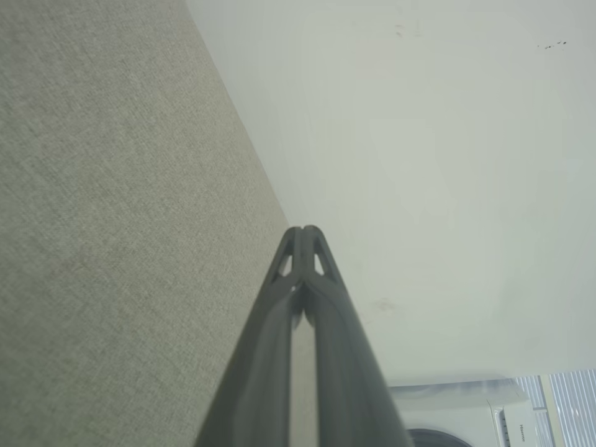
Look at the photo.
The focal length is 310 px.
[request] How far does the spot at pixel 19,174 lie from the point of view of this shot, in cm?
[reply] 13.5
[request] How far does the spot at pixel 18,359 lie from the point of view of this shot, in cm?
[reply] 12.7
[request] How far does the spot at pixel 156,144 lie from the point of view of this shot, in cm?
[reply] 21.5
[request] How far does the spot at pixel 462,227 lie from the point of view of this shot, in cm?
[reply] 70.4
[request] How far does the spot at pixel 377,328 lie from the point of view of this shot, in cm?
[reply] 99.8
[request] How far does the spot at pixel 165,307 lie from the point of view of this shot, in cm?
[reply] 19.8
